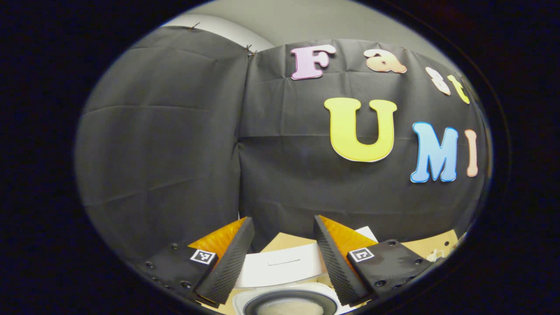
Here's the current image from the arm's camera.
The surface at column 376, row 204 lies at roughly 53.1 centimeters from the camera.
The estimated depth of the surface at column 295, row 180 from the camera is 69.9 centimeters.
Between the surface at column 197, row 120 and the surface at column 238, row 187, the one lying at greater depth is the surface at column 238, row 187.
